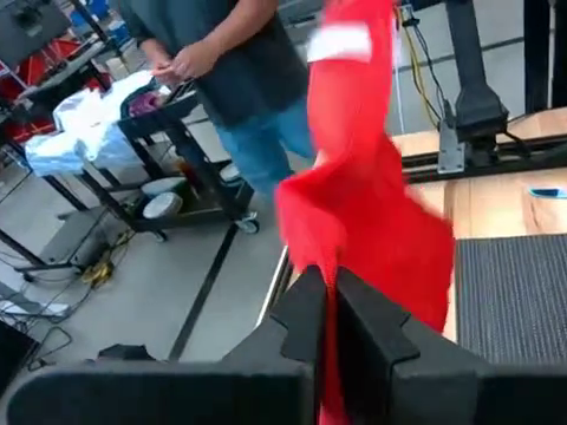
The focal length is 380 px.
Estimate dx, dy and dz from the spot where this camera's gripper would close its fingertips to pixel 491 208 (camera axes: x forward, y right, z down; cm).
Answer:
(58.8, 37.4, -2.8)

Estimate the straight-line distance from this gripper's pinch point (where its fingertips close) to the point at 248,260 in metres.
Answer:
1.96

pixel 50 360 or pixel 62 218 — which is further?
pixel 62 218

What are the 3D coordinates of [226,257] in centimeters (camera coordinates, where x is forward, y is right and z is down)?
(212.8, -31.6, 25.2)

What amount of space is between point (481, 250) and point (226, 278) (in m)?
1.54

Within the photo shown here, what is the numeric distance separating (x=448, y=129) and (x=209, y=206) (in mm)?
1589

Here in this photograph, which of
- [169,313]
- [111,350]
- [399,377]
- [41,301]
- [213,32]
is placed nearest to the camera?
[399,377]

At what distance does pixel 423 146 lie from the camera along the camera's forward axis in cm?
89.7

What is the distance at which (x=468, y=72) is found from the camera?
2.121 feet

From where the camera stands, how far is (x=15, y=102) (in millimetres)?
2304

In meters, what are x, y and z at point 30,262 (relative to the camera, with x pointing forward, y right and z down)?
(2.734, -1.803, 0.358)

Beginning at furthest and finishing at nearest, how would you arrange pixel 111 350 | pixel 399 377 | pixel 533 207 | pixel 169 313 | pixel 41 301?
pixel 41 301, pixel 169 313, pixel 111 350, pixel 533 207, pixel 399 377

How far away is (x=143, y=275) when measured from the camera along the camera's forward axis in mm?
2340

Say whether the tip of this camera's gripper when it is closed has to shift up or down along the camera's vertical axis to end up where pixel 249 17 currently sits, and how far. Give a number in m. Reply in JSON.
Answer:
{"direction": "up", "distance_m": 0.520}

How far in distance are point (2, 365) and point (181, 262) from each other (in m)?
1.13

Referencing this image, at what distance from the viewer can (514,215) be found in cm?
66.5

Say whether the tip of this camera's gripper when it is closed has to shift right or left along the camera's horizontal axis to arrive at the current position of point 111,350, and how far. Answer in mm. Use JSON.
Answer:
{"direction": "left", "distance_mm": 641}

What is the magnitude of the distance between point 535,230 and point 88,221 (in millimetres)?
2922

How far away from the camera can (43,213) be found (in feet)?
11.11

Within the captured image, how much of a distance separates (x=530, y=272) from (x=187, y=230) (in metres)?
2.14

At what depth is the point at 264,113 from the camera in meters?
1.20

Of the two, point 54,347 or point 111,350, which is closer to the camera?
point 111,350

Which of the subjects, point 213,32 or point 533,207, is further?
point 213,32

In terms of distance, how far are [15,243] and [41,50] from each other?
136.2 centimetres

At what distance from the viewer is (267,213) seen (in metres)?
2.26

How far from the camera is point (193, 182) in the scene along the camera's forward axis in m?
2.36

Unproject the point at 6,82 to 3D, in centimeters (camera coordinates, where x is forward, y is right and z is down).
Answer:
(265.3, -190.4, -89.8)
